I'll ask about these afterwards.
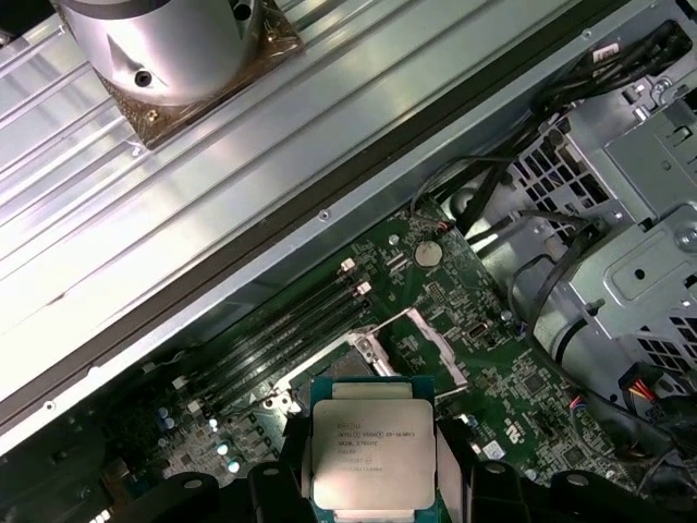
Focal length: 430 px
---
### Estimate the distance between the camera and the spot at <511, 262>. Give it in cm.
about 33.8 cm

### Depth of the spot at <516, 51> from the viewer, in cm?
about 18.4 cm

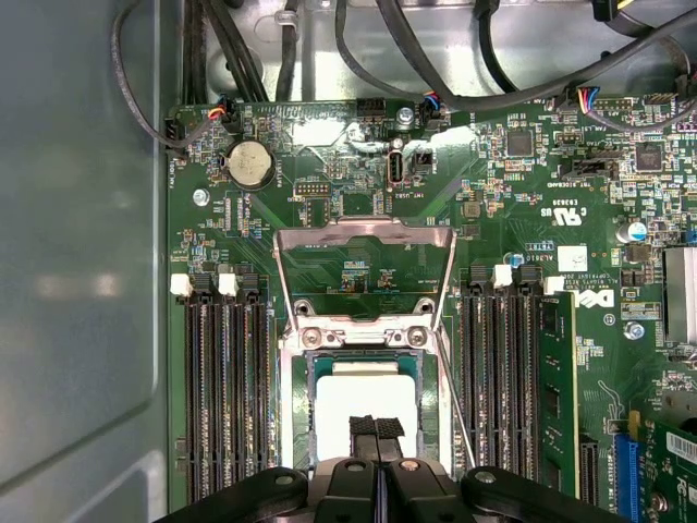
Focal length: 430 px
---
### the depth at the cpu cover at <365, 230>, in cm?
about 19.4 cm

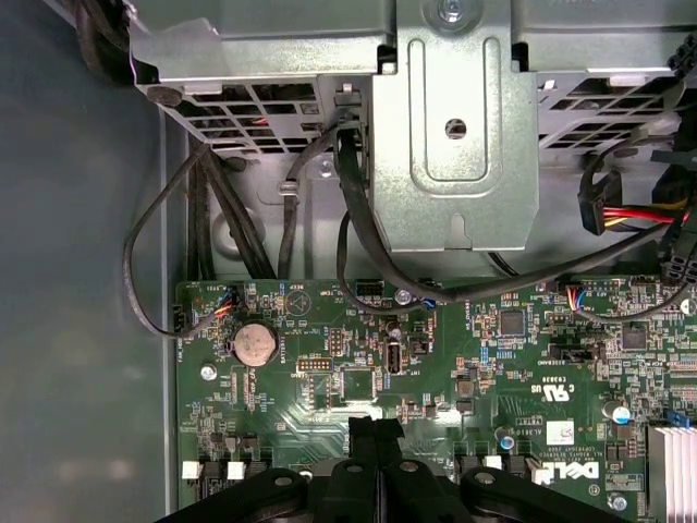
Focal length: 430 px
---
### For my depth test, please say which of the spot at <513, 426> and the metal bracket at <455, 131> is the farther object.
the spot at <513, 426>

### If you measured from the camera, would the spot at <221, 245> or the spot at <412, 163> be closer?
the spot at <412, 163>

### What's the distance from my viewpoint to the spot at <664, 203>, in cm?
about 15.3 cm

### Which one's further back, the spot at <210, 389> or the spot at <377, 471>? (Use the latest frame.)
the spot at <210, 389>

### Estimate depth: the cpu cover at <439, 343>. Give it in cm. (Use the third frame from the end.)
about 31.5 cm

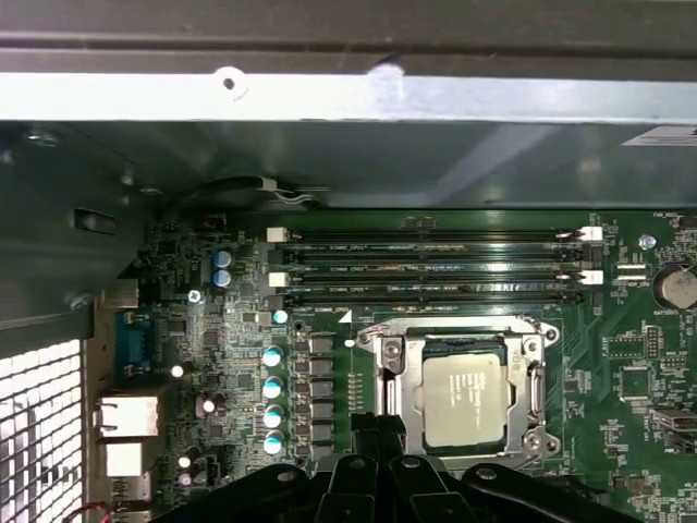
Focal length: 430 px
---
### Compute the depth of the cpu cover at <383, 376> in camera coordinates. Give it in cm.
about 20.7 cm

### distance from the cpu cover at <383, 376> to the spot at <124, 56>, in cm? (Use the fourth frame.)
about 17.4 cm

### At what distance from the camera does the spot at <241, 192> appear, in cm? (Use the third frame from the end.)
about 19.8 cm

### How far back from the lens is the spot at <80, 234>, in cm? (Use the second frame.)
about 14.1 cm

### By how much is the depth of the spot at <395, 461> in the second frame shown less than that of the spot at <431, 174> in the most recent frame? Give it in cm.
3.4 cm

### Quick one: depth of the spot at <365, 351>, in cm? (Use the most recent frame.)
about 21.2 cm

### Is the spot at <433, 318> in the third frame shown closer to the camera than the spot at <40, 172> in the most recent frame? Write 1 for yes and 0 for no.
0

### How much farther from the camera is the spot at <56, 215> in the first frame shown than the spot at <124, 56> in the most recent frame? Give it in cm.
30.1 cm

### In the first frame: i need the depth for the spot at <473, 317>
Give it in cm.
about 32.1 cm

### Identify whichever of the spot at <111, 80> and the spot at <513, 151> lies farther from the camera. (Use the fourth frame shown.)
the spot at <513, 151>

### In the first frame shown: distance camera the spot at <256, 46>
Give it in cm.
about 35.7 cm

